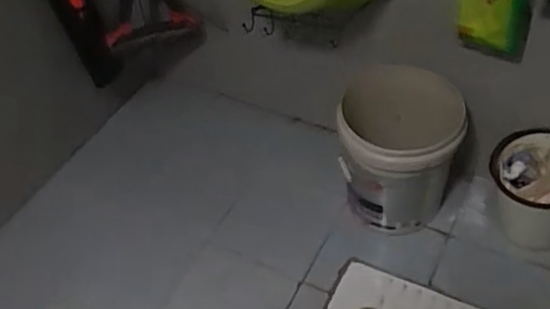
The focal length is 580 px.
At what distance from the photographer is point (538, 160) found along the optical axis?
57.51 inches

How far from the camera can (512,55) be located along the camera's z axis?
1.34m

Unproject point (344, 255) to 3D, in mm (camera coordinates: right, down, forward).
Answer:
(190, 276, 1584)

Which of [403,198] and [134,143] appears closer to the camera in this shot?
[403,198]

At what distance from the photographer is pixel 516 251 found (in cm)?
157.3

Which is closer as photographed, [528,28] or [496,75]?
[528,28]

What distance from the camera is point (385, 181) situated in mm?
1422

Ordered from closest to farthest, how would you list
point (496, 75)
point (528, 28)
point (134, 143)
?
point (528, 28) → point (496, 75) → point (134, 143)

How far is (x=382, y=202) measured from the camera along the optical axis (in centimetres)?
150.9

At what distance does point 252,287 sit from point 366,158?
50.3 cm

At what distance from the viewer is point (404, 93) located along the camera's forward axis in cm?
155.0

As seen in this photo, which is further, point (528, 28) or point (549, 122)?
point (549, 122)

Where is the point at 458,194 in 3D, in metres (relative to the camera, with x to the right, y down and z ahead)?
(0.547, 0.121, 1.696)

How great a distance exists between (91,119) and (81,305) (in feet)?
1.87

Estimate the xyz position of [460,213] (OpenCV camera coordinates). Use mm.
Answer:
(558, 178, 1712)

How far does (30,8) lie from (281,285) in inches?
37.96

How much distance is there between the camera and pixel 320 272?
5.160 ft

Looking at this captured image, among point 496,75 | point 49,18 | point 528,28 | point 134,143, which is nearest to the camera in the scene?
point 528,28

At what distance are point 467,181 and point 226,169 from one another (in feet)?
2.46

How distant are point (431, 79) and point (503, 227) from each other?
1.583 feet

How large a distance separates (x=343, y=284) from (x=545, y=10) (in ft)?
2.73

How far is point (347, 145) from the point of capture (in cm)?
143.4

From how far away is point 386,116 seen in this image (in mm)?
1626
